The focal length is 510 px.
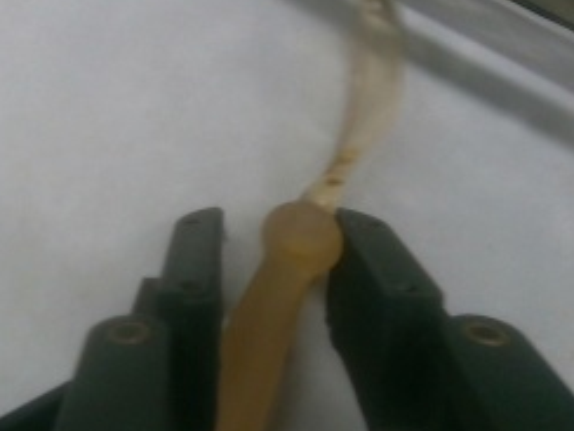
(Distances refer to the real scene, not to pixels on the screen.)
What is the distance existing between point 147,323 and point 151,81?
64 millimetres

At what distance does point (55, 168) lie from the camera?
0.108 meters

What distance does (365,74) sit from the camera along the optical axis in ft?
0.382

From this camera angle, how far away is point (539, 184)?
0.389ft

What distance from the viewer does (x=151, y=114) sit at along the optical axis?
0.364 feet

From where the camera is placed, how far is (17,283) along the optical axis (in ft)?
0.345

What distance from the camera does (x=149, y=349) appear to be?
0.062 metres

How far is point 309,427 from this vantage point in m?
0.109

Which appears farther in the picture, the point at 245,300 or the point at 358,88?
the point at 358,88

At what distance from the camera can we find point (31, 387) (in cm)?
10.4

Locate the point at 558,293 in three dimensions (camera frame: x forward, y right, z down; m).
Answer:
(0.117, 0.058, 0.017)

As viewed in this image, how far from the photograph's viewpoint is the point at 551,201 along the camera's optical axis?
0.119 m

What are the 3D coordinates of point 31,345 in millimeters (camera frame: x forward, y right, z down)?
(105, -55, 28)

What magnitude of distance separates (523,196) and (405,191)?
0.085ft

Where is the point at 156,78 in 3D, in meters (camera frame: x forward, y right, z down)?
(0.112, -0.029, -0.030)

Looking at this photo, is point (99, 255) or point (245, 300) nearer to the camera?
point (245, 300)

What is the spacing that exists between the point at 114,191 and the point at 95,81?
0.025 metres

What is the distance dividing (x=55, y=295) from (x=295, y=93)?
6.9 cm

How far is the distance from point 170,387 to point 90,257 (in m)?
0.057

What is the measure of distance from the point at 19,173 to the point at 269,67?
0.060 m

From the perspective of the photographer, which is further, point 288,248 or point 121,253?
point 121,253
